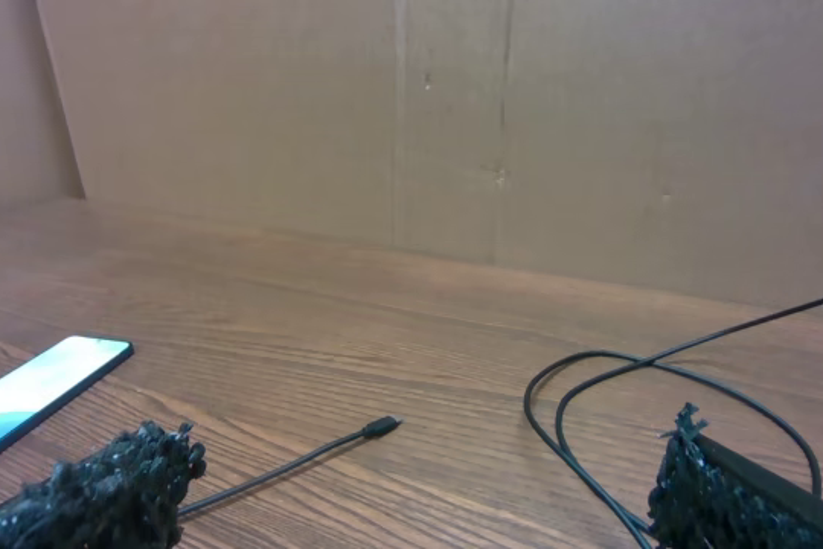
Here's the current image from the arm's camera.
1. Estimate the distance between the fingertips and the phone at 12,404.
441 millimetres
